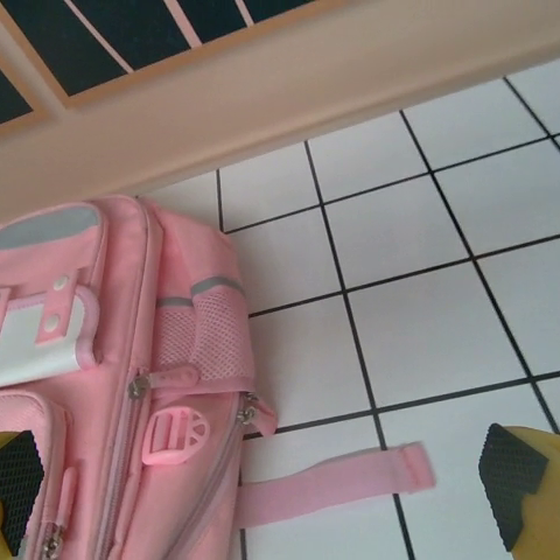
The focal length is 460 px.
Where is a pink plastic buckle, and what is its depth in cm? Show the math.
Location: (177, 431)
Opposite edges: (145, 435), (208, 435)
Size in pixels = 208 - 145 = 63 px
Actual size ≈ 3.7 cm
Distance = focal length · actual size / size in pixels = 460 · 3.7 / 63 = 27.0 cm
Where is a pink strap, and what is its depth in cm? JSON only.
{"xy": [372, 473], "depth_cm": 28.9}
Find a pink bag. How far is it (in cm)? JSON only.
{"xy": [84, 326], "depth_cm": 30.1}
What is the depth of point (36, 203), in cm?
57.4
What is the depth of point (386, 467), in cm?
28.8
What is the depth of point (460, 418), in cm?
29.1
